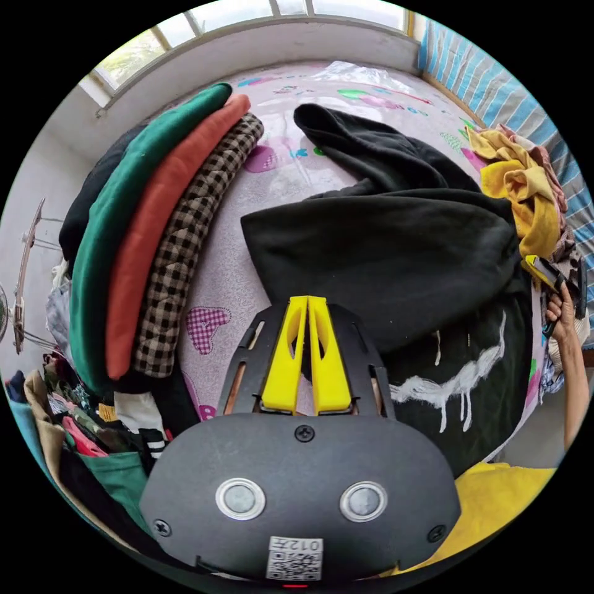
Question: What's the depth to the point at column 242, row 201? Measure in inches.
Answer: around 11.0 in

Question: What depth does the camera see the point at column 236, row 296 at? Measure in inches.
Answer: around 10.3 in

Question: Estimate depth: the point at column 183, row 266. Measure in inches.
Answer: around 8.7 in

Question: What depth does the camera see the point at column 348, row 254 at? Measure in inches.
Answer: around 8.7 in

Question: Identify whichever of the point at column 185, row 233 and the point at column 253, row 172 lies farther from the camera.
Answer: the point at column 253, row 172

